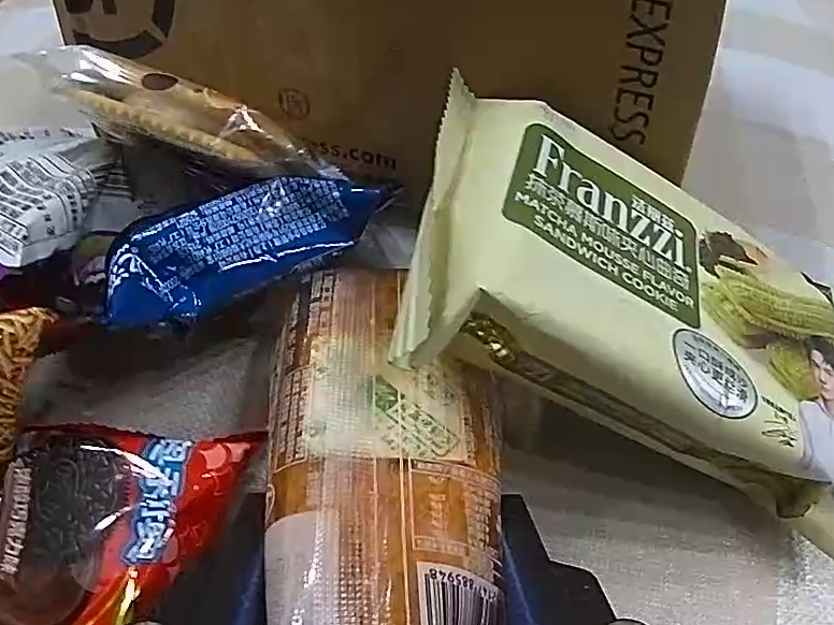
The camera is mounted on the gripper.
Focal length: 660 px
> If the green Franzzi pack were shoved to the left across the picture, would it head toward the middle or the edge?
the middle
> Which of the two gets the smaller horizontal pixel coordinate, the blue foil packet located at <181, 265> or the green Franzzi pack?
the blue foil packet
